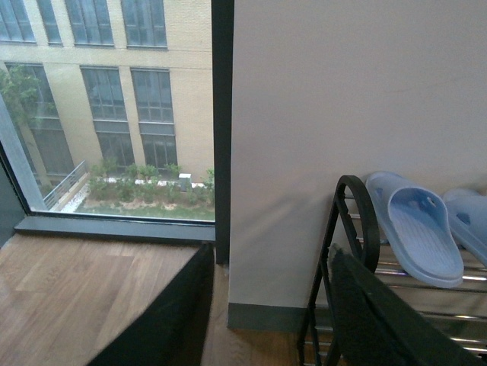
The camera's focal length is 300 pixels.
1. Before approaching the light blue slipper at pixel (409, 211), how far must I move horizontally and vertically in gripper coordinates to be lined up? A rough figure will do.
Right: 25 centimetres; down: 19 centimetres.
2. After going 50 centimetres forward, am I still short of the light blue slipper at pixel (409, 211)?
No.
